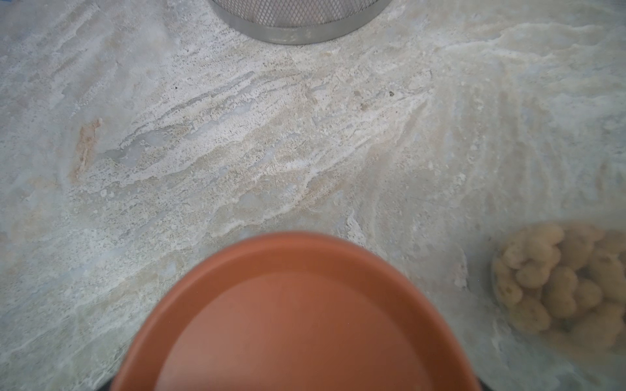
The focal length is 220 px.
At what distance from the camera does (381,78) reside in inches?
7.66

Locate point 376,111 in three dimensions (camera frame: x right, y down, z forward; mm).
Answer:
(66, -67, 187)

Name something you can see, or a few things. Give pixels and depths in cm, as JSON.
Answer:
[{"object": "moldy peanuts", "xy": [558, 288], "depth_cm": 11.6}]

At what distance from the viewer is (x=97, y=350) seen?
0.156m

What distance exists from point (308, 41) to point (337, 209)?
15.0cm

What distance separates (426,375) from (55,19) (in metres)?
0.418

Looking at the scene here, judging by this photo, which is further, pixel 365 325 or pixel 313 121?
pixel 313 121

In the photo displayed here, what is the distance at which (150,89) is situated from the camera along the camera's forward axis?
0.683ft

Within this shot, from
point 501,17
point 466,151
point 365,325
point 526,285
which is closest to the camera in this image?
point 365,325

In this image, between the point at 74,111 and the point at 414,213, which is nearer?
the point at 414,213

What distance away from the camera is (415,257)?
0.157m

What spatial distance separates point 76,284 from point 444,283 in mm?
273

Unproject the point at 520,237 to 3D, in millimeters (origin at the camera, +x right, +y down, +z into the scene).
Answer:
(135, 24, 133)

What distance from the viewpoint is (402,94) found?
7.45 inches

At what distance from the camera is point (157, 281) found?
0.542 ft

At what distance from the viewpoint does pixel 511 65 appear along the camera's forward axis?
0.620 ft

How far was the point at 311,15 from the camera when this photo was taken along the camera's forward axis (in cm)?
18.6

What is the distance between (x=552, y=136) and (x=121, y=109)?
0.368m
